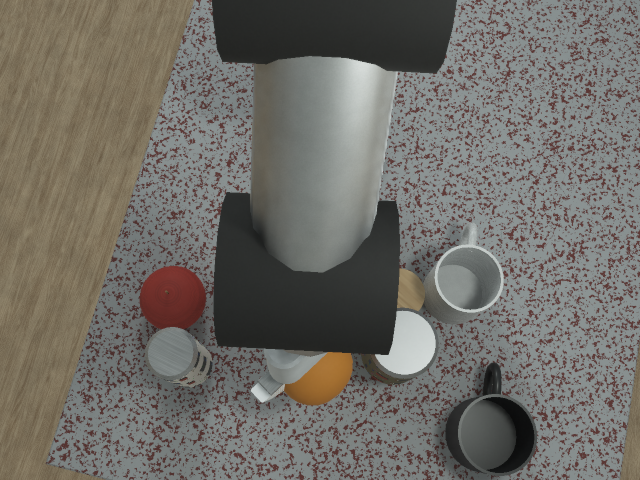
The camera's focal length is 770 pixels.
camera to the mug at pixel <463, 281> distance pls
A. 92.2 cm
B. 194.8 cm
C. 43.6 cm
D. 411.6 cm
A. 92.2 cm
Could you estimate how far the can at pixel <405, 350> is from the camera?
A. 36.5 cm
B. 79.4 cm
B. 79.4 cm
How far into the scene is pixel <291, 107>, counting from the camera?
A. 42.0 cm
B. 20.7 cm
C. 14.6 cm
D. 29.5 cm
A. 42.0 cm
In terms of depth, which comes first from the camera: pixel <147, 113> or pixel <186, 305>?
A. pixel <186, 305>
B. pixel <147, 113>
A. pixel <186, 305>
